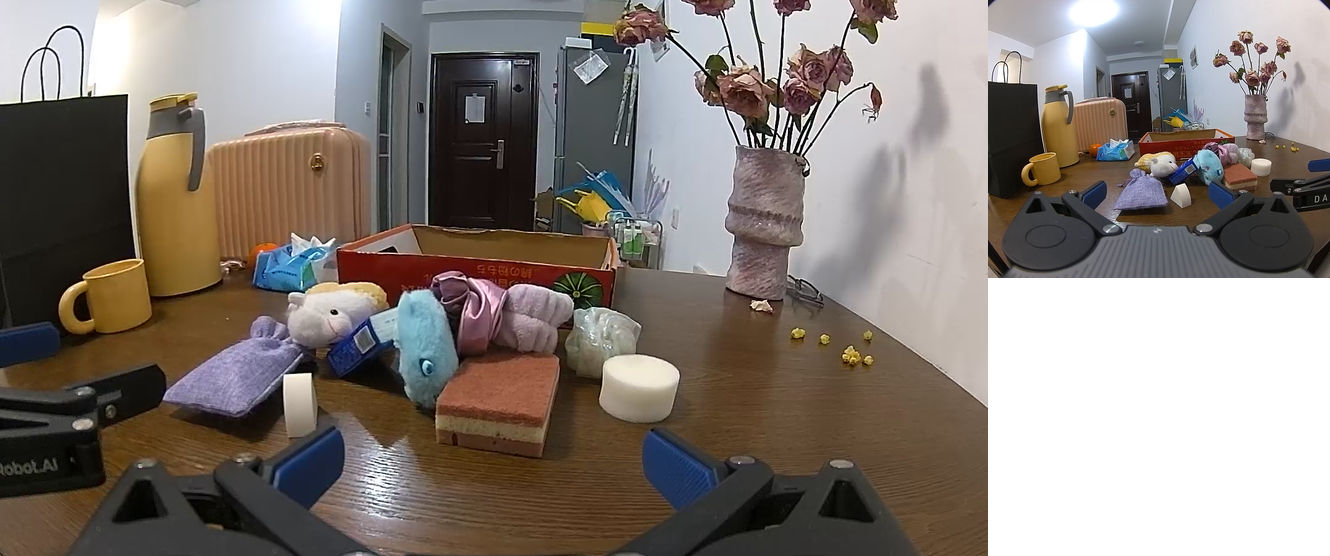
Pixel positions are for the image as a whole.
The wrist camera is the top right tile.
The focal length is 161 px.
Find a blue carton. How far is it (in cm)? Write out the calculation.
Location: (1184, 172)
Opposite edges: (1170, 182), (1198, 160)
Apparent size = √((1198 - 1170)² + (182 - 160)²) = 36 px
Physical size ≈ 8.0 cm
Depth = focal length · physical size / apparent size = 161 · 8.0 / 36 = 35.8 cm
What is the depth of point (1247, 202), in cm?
7.9
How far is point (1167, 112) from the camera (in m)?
3.249
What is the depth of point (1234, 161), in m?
0.369
